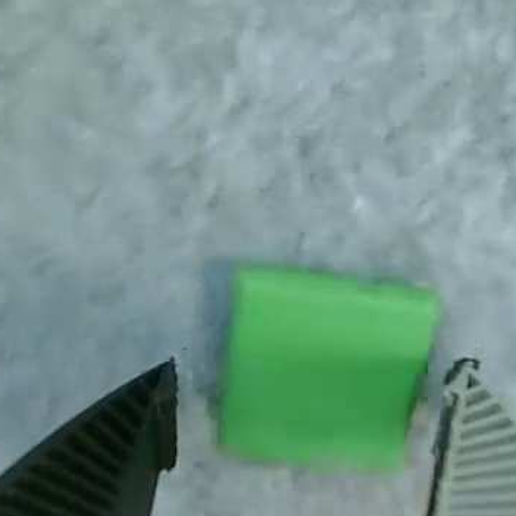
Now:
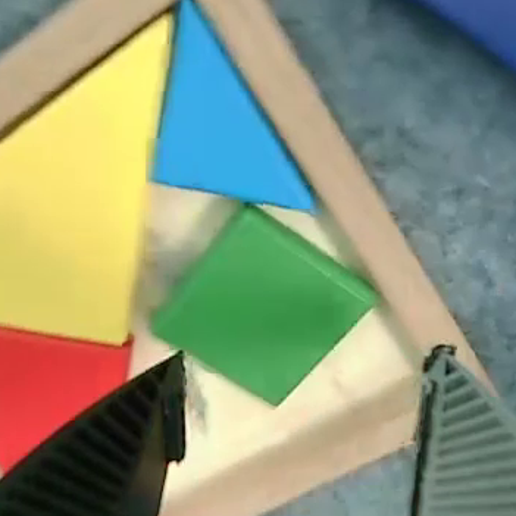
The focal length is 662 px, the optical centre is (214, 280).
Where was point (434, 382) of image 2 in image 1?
on the gripper
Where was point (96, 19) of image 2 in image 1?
out of view
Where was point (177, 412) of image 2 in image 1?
on the gripper
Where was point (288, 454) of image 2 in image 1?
out of view
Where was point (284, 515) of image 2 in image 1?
out of view
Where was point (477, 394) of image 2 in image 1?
on the gripper
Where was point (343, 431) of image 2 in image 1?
out of view
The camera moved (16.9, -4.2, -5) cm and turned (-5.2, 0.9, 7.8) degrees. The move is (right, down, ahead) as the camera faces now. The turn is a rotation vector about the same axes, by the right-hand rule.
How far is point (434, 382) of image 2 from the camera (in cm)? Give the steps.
Match in image 1: it moves with the camera, so can't triangulate
Depth ≈ 11.1 cm
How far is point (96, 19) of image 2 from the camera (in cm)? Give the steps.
Match in image 1: out of view, so can't triangulate
Depth ≈ 11.9 cm
